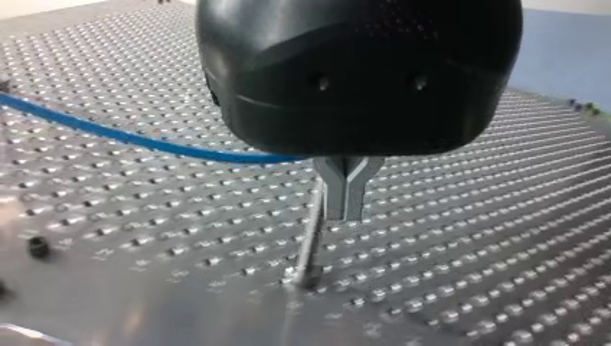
depth of the spot at pixel <588, 183>
A rough figure will do.
=> It's about 445 mm away.
Tell me the distance between the thin post at <313, 240> and the spot at pixel <51, 131>. A rough figure will do.
=> ~219 mm
What depth would a depth sensor at the camera report for the thin post at <313, 240>? A rough figure will do.
=> Close to 227 mm.
camera to the spot at pixel <23, 166> distance pls
A rough figure will do.
=> Estimated at 274 mm.
how far away is the spot at pixel <542, 159> from the camera in this shot
A rough figure will do.
=> 479 mm, roughly.
What's the range from the camera to the spot at pixel <502, 101>? A rough figure will do.
=> It's about 660 mm away.
Distance, the spot at pixel <43, 289> to the spot at pixel <588, 183>? A rough figure will do.
=> Best guess: 474 mm.
Which is further off, the spot at pixel <51, 131> or the spot at pixel <198, 271>?
=> That's the spot at pixel <51, 131>.
